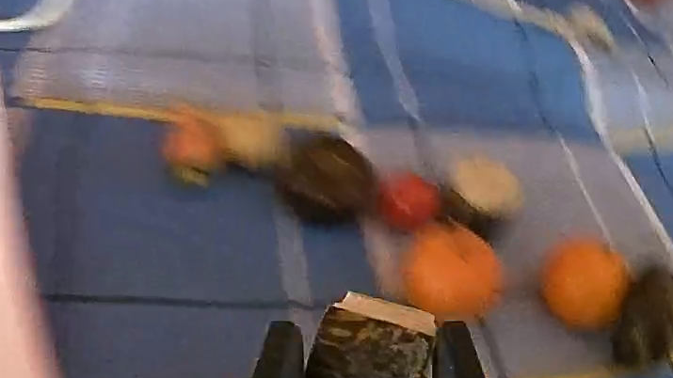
Does the small red fruit at (409, 200) come in wider than 0.06 m? Reply YES or NO.
Answer:
NO
To get the dark-skinned fruit chunk over to the small red fruit at (409, 200), would it have to move closer to the camera or farther from the camera?
Answer:
farther
Answer down or up: on screen, which way is the dark-skinned fruit chunk from the small red fruit at (409, 200)?
Answer:
down
